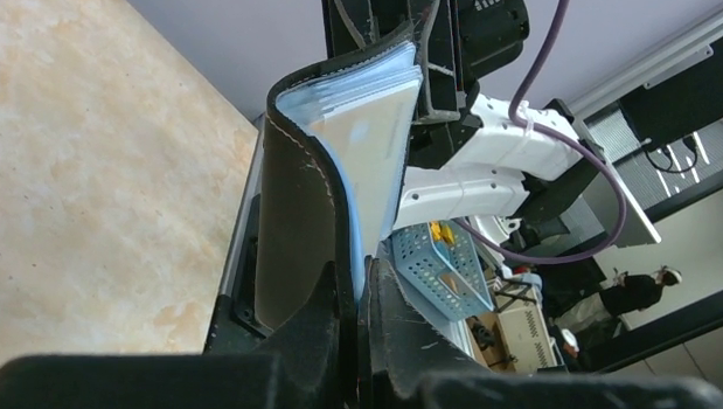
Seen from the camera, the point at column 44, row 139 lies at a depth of 16 in.
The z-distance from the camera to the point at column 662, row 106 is 35 in.
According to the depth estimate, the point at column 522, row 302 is 124 in from the camera.
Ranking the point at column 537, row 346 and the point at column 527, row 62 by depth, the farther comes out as the point at column 537, row 346.
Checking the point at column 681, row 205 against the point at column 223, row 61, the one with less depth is the point at column 223, row 61.
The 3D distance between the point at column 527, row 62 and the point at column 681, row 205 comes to 168 in.
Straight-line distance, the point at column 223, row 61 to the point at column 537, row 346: 109 in.
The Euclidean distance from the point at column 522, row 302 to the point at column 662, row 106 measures 97 in.
